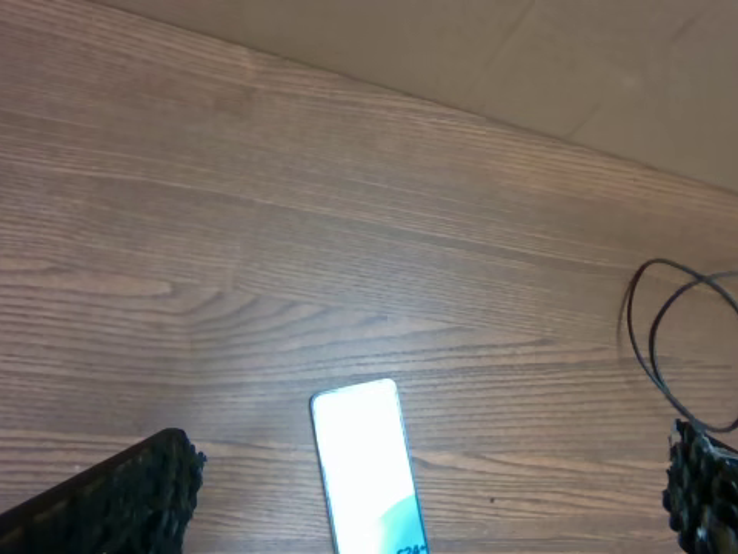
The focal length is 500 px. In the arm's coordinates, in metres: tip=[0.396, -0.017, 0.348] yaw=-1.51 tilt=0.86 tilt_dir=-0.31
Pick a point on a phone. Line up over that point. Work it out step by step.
Phone: pixel (360, 430)
Where the gripper would land: (267, 446)
Error right in the picture ≈ 0.074 m
Error up in the picture ≈ 0.015 m
Picture right, in the arm's axes = (cos(yaw), sin(yaw)) = (cos(-1.51), sin(-1.51)) = (0.061, -0.998)
Picture up, in the arm's axes = (-sin(yaw), cos(yaw)) = (0.998, 0.061)
Move = error right × picture right + error up × picture up = 0.074 × (0.061, -0.998) + 0.015 × (0.998, 0.061) = (0.019, -0.073) m
Goal = tip + move = (0.396, -0.017) + (0.019, -0.073) = (0.415, -0.090) m
Distance to move = √(0.019² + (-0.073)²) = 0.075 m
Lined up before moving (within 0.02 m)? 0.075 ≥ 0.02, so no
